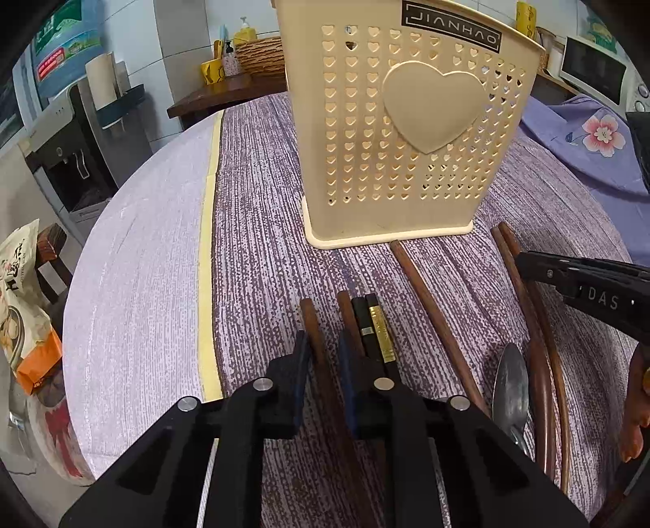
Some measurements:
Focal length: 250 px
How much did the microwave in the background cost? The photo does not show its price.
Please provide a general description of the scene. A round table covered with a purple and white streaked cloth holds a perforated plastic basket and several slender wooden utensils. Black gripper parts extend into the view from the lower edge and the right side. Behind the table are a water dispenser, a small wooden table with assorted items, and a white microwave.
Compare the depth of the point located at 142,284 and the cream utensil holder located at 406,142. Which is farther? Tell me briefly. The point located at 142,284.
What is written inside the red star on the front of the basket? The raised shape on the front of the basket is a beige heart, not a red star, and it bears no writing.
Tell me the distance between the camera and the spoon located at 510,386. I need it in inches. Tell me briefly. Close to 3.7 in.
